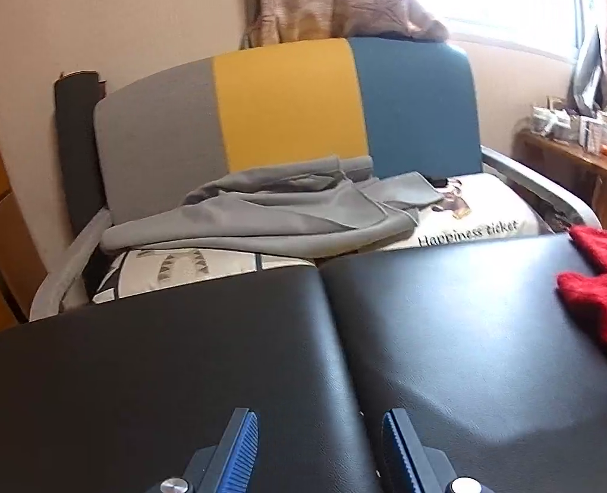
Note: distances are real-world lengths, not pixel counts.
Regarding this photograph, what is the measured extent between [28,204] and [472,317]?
5.047 feet

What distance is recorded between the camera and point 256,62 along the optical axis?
930mm

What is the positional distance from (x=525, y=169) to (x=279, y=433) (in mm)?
971

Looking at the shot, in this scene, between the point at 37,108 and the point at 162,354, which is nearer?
the point at 162,354

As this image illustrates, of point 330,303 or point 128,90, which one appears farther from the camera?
point 128,90

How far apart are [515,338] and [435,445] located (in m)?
0.166

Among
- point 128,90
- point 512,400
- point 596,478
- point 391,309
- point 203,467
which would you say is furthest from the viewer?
point 128,90

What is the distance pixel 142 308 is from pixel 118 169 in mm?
643

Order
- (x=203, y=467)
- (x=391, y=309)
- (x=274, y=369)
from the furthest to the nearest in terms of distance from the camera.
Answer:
(x=391, y=309)
(x=274, y=369)
(x=203, y=467)

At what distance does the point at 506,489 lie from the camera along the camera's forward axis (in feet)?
0.642

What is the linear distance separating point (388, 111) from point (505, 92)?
0.674 metres

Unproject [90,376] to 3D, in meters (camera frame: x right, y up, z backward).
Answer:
(-0.262, -0.144, -0.367)

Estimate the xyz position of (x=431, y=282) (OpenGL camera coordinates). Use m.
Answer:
(0.163, -0.042, -0.445)

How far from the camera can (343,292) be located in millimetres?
450

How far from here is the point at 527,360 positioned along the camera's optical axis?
30.7cm

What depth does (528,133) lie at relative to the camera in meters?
1.248

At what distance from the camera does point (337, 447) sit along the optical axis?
25.9 centimetres

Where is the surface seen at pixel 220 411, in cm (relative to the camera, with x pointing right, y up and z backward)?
(-7.8, -15.0, -30.6)

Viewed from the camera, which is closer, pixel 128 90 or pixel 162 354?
pixel 162 354

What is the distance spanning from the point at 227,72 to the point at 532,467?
1.051 metres

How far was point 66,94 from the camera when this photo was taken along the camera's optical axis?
0.913 m

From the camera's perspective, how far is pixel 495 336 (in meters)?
0.345

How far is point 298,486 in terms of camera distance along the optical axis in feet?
0.760
